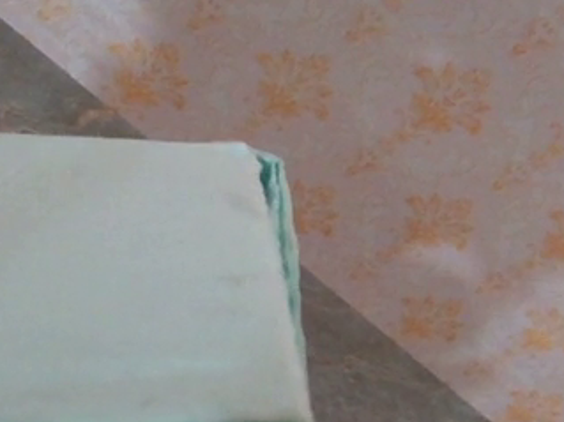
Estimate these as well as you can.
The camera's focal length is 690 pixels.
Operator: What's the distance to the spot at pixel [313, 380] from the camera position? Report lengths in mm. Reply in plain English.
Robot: From where the picture was taken, the spot at pixel [313, 380] is about 460 millimeters away.
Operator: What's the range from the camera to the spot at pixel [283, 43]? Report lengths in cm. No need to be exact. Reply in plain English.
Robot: The distance between the lens and the spot at pixel [283, 43] is 43 centimeters.
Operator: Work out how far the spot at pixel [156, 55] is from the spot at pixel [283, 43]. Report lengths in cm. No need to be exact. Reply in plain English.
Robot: As the crow flies, the spot at pixel [156, 55] to the spot at pixel [283, 43] is 8 centimeters.
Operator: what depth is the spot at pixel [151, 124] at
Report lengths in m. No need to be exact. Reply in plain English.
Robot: From where the picture was taken, the spot at pixel [151, 124] is about 0.47 meters away.
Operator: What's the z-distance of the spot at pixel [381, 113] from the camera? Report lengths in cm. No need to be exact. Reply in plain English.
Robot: The depth of the spot at pixel [381, 113] is 45 centimeters.
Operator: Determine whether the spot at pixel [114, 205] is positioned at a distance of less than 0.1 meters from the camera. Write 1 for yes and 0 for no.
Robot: 1
